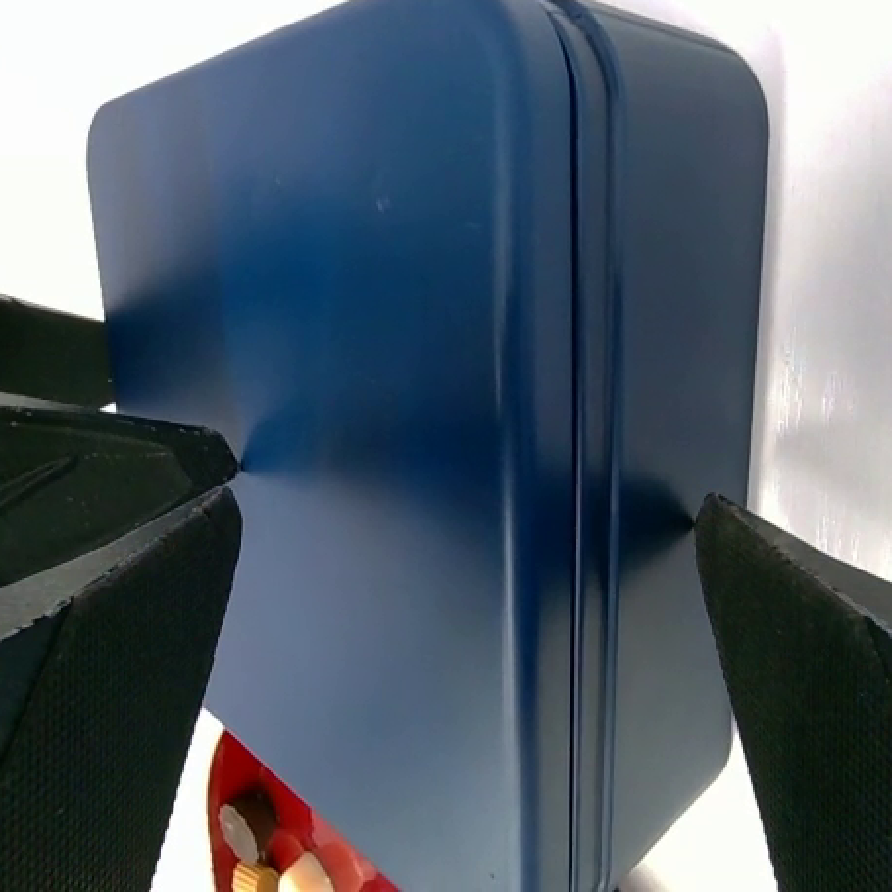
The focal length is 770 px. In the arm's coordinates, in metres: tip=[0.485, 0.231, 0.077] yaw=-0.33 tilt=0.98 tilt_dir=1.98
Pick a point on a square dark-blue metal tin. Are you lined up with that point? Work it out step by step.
Square dark-blue metal tin: pixel (430, 240)
Going straight down, the gripper lands at: (464, 513)
Offset right in the image ≈ 0.007 m, after correcting for the viewing angle (in raw pixels, the point is left of the landing spot)
Offset up in the image ≈ 0.052 m
Image right, in the arm's axes = (cos(yaw), sin(yaw)) = (cos(-0.33), sin(-0.33)) = (0.946, -0.324)
Image up, in the arm's axes = (-sin(yaw), cos(yaw)) = (0.324, 0.946)
Move = offset right * image right + offset up * image up = 0.007 * (0.946, -0.324) + 0.052 * (0.324, 0.946) = (0.023, 0.047) m
Target = tip + move = (0.485, 0.231) + (0.023, 0.047) = (0.508, 0.278) m
Distance to move = sqrt(0.023^2 + 0.047^2) = 0.052 m
Lined up (within 0.02 m)? 0.052 >= 0.02, so no
